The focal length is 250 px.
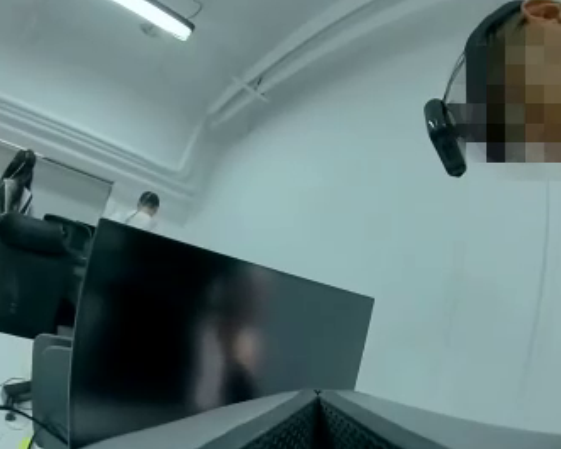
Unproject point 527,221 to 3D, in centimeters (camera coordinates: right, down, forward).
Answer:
(85.0, -4.6, 66.1)

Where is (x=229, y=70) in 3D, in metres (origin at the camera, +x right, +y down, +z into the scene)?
(-0.531, -1.568, 2.473)

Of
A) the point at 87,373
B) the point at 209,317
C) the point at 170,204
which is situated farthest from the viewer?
the point at 170,204

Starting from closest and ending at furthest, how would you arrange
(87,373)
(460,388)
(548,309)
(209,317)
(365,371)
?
(87,373)
(209,317)
(548,309)
(460,388)
(365,371)

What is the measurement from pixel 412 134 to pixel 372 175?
29.5cm

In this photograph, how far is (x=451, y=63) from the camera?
1130 millimetres

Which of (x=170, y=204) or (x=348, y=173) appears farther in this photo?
(x=170, y=204)

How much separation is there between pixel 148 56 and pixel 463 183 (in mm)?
3096

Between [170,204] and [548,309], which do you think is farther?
[170,204]

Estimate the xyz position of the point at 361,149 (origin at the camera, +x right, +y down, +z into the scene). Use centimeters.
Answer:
(45.6, -43.8, 141.9)

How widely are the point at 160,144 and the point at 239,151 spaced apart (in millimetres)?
931

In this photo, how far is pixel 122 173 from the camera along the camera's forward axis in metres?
2.671

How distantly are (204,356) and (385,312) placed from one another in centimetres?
85.7

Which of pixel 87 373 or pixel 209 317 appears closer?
pixel 87 373

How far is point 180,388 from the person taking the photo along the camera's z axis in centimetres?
31.0

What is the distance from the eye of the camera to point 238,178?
2.507 meters

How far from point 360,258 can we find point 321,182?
0.607m

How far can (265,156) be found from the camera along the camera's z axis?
2.256 metres

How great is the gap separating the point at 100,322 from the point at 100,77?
3.115 metres

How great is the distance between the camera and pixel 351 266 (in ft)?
3.919

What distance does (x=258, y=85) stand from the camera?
233.8cm

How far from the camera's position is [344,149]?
5.019 feet

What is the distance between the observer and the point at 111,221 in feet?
0.940
